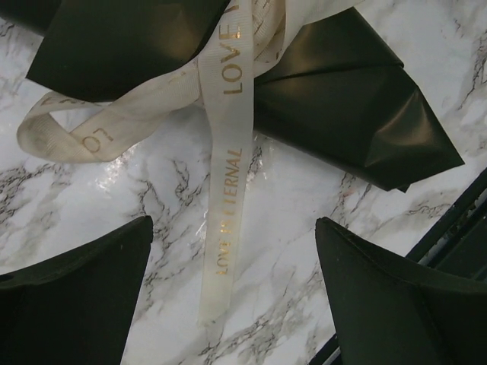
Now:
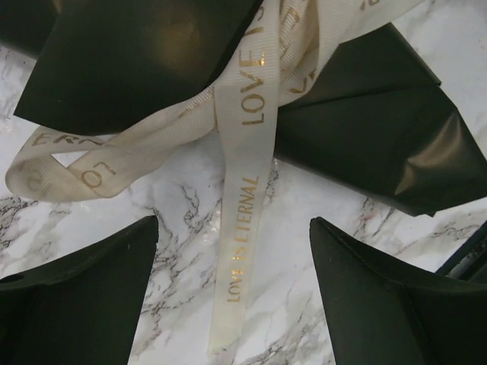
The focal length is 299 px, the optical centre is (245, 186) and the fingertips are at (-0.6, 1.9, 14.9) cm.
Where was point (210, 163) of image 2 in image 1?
[199, 140]
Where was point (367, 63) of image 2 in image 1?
[334, 42]
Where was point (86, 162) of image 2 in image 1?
[86, 128]
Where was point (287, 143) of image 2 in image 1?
[265, 115]
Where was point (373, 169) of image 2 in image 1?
[344, 141]
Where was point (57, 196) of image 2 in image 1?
[60, 156]
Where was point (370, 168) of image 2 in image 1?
[341, 140]
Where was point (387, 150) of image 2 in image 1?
[356, 124]
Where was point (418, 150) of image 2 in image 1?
[384, 125]
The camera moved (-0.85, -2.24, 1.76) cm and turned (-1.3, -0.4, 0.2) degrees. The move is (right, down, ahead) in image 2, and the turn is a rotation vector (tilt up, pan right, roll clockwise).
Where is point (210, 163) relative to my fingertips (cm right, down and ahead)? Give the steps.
Match in image 1: (199, 140)
Lens distortion: small
With the camera's turn undone = (199, 140) rotated by (1.3, 0.4, -0.2) degrees = (201, 133)
Shift in y = 133 - 163 = -30 px
Pixels from centre = 133 - 186 = -53 px
Depth = (focal length * move down - pixels from centre * move ahead) / shift = (299 * (-2.24) - (-53) * 1.76) / (-30) = (-669.76 - (-93.28)) / (-30) = -576.48 / (-30) = 19.2 cm
Right of the camera = (x - centre x) * depth / focal length = (210 - 245) * 19.2 / 299 = -2.2 cm
Down from the camera = (y - centre y) * depth / focal length = (163 - 186) * 19.2 / 299 = -1.5 cm
From the fingertips = (right, down, depth) - fingertips = (-2.2, -1.5, 19.2) - (-0.6, 1.9, 14.9) = (-1.6, -3.4, 4.3) cm
Between the fingers? no
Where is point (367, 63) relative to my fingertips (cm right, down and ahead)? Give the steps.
Match in image 1: (334, 42)
Lens distortion: small
With the camera's turn undone = (334, 42) rotated by (1.3, 0.4, -0.2) degrees = (337, 33)
Shift in x = 337 - 367 = -30 px
Pixels from centre = 337 - 245 = 92 px
Depth = (focal length * move right - pixels from centre * move ahead) / shift = (299 * (-0.85) - 92 * 1.76) / (-30) = (-254.15 - 161.92) / (-30) = -416.07 / (-30) = 13.9 cm
Right of the camera: about 5.8 cm
Down from the camera: about -5.8 cm
From the fingertips = (right, down, depth) - fingertips = (5.8, -5.8, 13.9) - (-0.6, 1.9, 14.9) = (6.4, -7.7, -1.0) cm
Between the fingers? no
